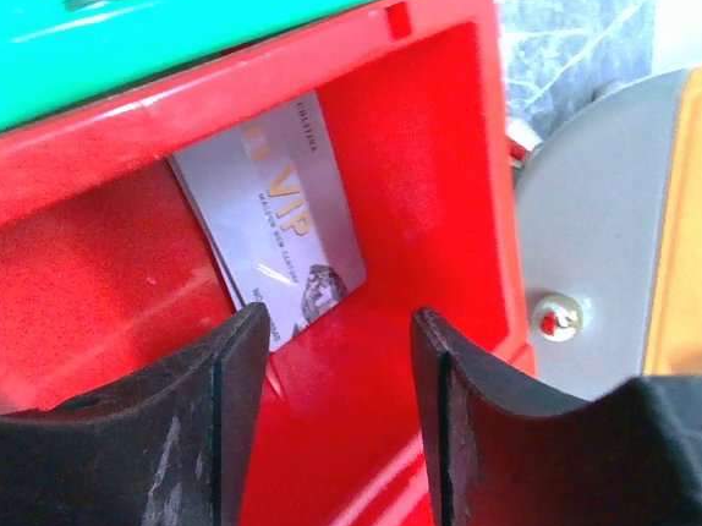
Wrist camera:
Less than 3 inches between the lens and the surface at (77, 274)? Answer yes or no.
no
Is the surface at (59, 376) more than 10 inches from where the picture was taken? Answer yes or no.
no
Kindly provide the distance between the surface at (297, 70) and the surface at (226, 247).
3.6 inches
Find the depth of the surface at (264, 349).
5.6 inches
